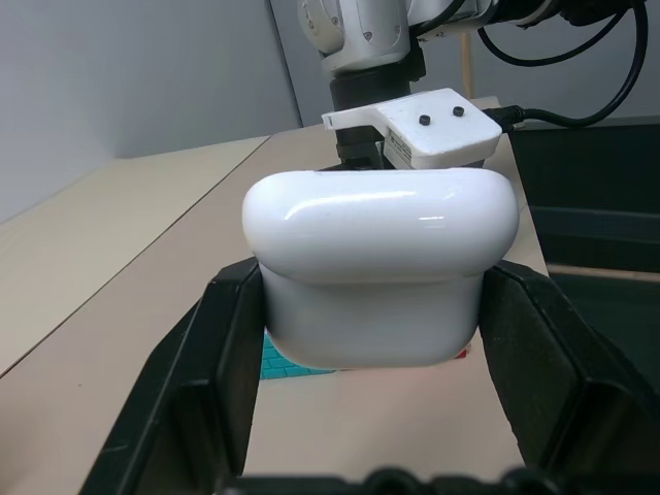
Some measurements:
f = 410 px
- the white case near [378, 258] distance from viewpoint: 7.5 centimetres
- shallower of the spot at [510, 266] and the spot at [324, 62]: the spot at [510, 266]
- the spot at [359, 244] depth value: 7.4 centimetres
